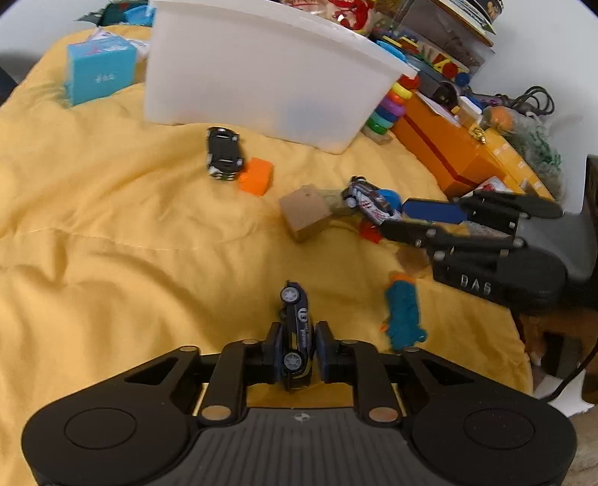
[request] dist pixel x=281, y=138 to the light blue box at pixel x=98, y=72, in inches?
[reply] 9.2 in
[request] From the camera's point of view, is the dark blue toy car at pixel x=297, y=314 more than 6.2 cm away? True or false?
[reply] true
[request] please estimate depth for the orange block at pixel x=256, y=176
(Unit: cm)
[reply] 23.0 cm
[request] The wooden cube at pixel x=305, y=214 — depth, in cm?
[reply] 20.2 cm
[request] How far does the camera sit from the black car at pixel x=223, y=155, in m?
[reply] 0.225 m
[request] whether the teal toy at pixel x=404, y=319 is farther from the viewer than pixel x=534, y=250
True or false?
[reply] true
